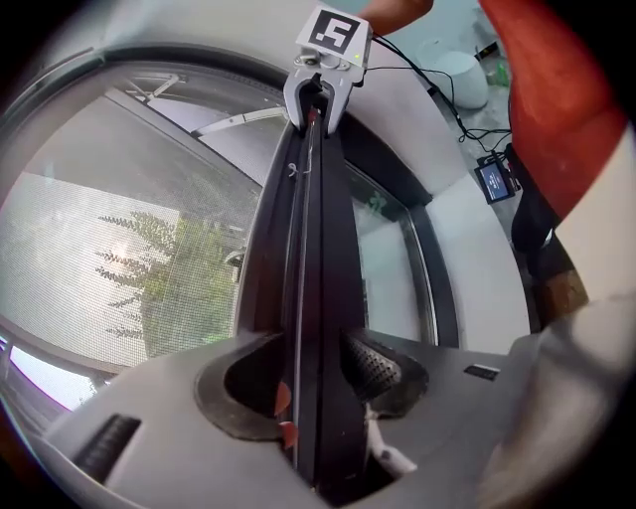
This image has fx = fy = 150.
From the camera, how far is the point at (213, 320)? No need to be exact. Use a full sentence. The depth of the point at (213, 320) is 36 cm.
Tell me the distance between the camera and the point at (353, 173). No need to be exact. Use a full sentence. The point at (353, 173) sits 52 cm from the camera.
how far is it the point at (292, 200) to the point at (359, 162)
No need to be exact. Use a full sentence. The actual distance between the point at (292, 200) and the point at (359, 162) is close to 48 cm.
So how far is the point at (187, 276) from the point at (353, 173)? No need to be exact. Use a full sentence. In the real scene, the point at (187, 276) and the point at (353, 173) are separated by 64 cm, point to point.
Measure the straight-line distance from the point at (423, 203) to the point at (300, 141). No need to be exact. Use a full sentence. The 3D distance between the point at (423, 203) and the point at (300, 141) comes to 75 cm.
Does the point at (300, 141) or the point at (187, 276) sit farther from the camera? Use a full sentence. Of the point at (300, 141) and the point at (187, 276), the one with the larger depth is the point at (187, 276).
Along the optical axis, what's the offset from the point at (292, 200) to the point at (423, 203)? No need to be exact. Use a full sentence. The front-to-back separation from the point at (292, 200) back to the point at (423, 203) is 52 cm.
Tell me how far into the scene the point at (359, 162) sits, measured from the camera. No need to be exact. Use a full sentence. The estimated depth of the point at (359, 162) from the camera is 49 cm.
